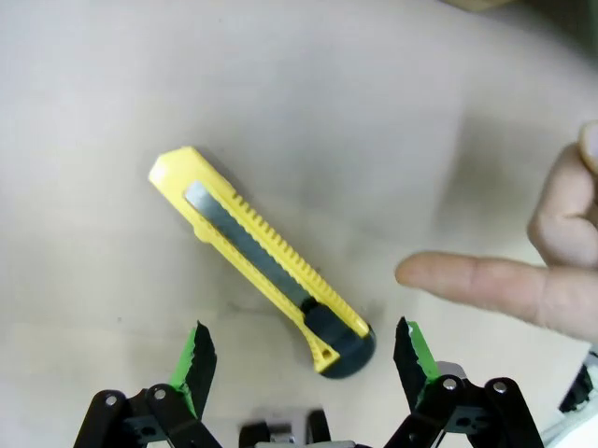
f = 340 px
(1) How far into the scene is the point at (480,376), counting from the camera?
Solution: Approx. 0.211m.
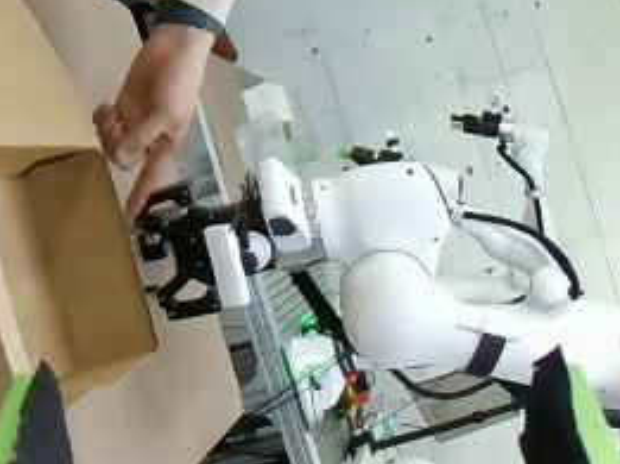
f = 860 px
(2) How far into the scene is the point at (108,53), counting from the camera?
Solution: Approx. 1.025m.
